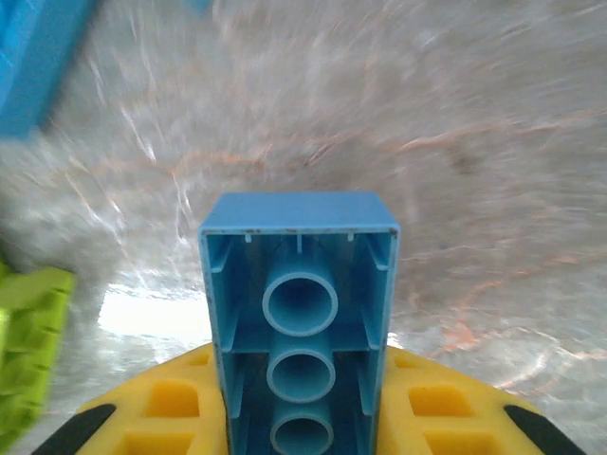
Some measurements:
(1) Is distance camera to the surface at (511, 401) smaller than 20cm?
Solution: yes
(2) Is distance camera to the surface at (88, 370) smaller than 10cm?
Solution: no
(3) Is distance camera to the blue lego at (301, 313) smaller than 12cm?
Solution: yes
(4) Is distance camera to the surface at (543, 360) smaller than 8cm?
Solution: no
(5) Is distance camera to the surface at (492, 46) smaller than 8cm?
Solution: no
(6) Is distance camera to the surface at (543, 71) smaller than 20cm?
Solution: yes
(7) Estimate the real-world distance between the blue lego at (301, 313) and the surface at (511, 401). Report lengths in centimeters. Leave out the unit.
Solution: 4.0
